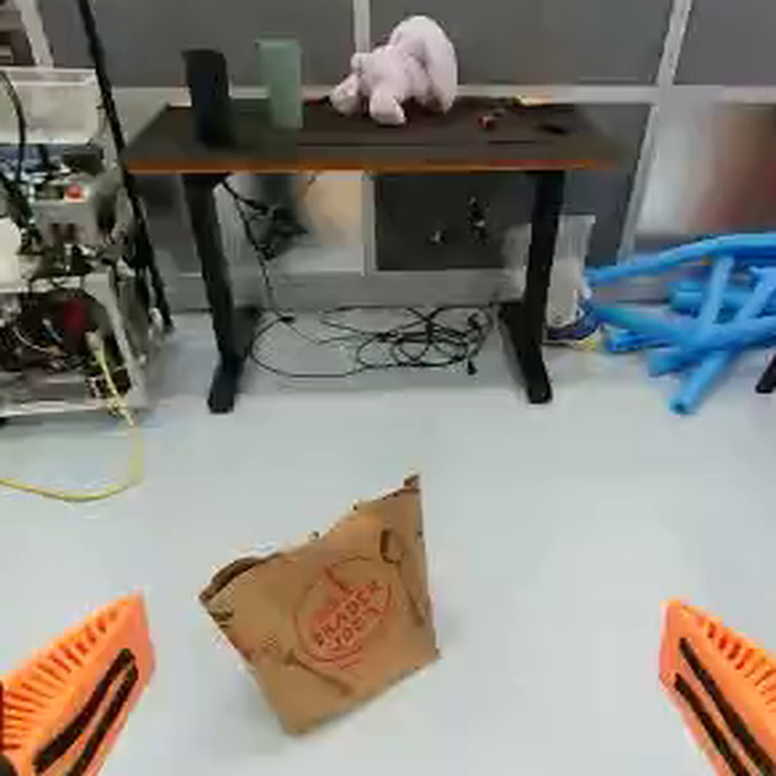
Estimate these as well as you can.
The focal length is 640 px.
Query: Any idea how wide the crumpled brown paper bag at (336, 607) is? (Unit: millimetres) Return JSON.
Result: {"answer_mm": 322}
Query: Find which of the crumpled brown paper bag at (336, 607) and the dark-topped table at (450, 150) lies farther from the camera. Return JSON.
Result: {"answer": "dark-topped table"}
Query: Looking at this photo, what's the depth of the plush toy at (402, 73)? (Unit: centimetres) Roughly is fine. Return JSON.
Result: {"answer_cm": 151}
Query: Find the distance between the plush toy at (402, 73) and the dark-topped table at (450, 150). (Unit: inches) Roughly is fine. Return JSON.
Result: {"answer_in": 12}
